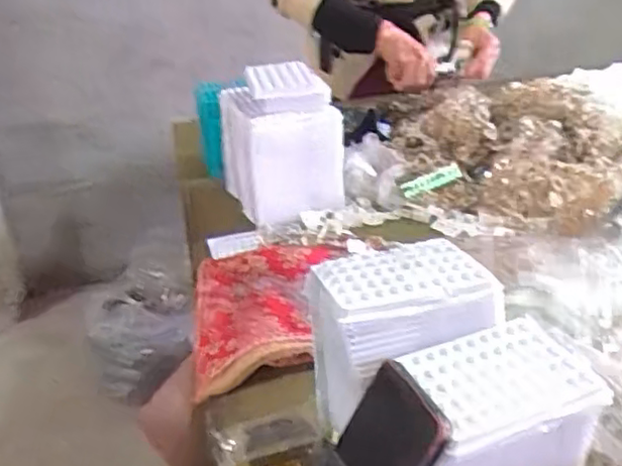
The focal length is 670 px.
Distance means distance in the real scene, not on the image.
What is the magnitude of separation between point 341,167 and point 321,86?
116mm

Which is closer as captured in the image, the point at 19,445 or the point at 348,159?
the point at 348,159

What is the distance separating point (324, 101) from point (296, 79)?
0.063 m

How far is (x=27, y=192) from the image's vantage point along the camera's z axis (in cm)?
200.4

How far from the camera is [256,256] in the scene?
2.649ft

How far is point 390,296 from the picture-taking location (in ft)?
1.596

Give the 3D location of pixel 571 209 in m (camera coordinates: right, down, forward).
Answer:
(0.342, -0.031, 0.877)

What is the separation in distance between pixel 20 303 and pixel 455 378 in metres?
1.871

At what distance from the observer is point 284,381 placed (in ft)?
2.146

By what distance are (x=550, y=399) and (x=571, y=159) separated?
60.3 centimetres

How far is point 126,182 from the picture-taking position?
1.991 m

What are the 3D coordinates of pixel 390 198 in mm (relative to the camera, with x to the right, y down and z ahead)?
(115, -50, 962)

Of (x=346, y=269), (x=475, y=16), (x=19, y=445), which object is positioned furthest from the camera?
(x=19, y=445)

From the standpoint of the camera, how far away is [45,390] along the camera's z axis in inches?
65.99

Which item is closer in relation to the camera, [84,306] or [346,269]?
[346,269]

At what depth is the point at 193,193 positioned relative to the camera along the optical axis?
1.094m

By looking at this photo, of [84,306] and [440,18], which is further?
[84,306]

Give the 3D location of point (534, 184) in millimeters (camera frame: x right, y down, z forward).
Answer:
(303, -66, 902)

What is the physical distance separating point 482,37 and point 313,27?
0.326 meters

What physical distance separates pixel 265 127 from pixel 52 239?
54.34 inches

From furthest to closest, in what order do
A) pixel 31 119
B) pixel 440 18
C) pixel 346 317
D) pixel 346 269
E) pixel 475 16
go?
pixel 31 119 → pixel 440 18 → pixel 475 16 → pixel 346 269 → pixel 346 317

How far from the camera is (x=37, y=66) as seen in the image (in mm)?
1886

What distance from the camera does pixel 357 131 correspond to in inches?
43.15
